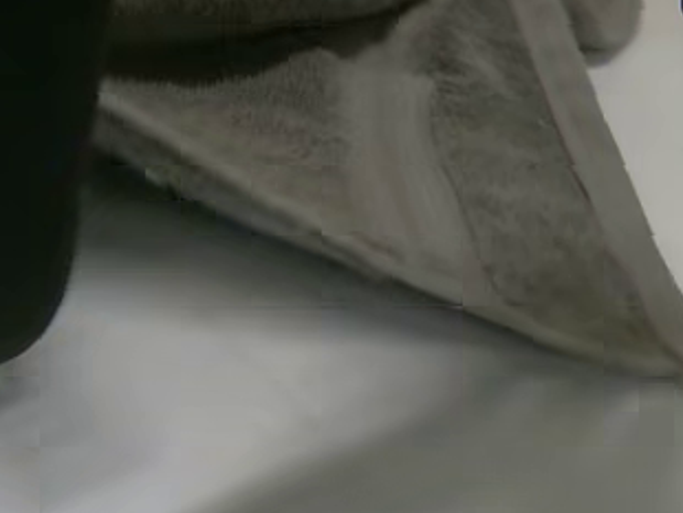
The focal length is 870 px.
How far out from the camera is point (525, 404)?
0.223m

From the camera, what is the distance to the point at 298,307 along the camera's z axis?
0.240 m

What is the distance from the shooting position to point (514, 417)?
0.219 meters

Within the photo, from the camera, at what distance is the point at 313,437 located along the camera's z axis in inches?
8.10

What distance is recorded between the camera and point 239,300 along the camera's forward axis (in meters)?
0.238

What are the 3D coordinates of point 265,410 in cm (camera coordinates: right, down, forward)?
(-1.7, 3.7, 21.0)

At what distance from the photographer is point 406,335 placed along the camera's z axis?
0.237 m

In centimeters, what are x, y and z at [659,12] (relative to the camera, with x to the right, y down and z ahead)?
(19.6, -15.1, 51.5)

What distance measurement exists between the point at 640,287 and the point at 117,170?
6.38 inches

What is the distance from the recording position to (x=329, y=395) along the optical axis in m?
0.216

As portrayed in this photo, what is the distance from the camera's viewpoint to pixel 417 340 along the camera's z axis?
0.777 feet

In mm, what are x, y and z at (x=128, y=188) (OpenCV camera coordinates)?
(-62, -20, 266)

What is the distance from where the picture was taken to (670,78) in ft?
1.428
